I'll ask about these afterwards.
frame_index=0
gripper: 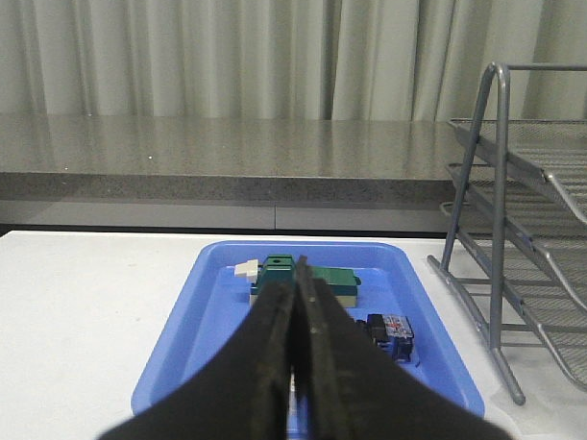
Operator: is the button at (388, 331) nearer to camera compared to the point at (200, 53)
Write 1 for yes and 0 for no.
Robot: 1
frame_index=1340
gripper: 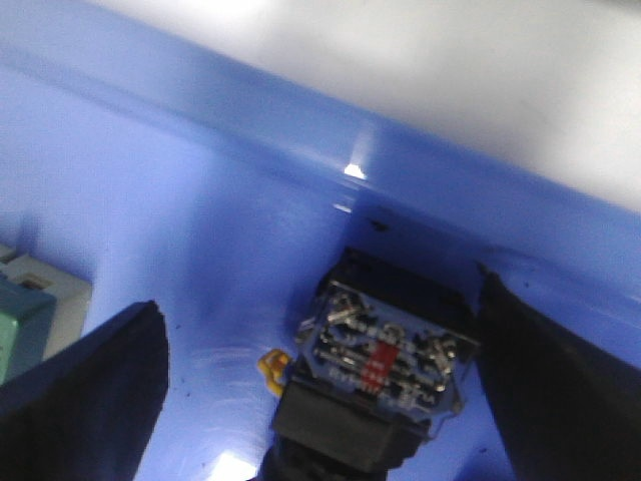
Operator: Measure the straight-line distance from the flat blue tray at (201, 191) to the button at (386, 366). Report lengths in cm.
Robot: 6.6 cm
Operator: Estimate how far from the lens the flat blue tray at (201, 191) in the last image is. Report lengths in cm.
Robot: 13.1 cm
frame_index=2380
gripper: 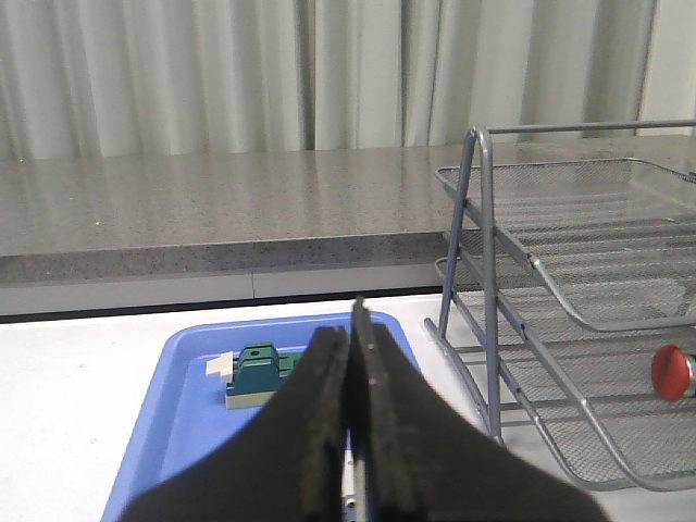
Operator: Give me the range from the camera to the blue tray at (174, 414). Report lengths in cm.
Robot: 51.3 cm
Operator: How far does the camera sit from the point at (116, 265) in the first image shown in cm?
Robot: 63.4 cm
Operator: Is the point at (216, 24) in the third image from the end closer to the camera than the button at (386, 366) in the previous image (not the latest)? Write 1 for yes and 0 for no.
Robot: 0
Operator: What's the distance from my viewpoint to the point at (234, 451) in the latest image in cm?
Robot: 7.1 cm
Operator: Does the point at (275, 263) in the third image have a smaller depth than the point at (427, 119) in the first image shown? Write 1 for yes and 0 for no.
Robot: 1
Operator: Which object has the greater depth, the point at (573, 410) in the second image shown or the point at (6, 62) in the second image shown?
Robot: the point at (6, 62) in the second image shown
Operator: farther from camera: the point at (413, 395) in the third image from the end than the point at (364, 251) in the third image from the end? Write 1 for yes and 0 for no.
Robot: 0
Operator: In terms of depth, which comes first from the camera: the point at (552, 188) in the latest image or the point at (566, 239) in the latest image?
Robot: the point at (566, 239) in the latest image
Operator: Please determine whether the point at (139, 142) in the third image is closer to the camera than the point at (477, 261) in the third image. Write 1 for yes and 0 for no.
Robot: 0
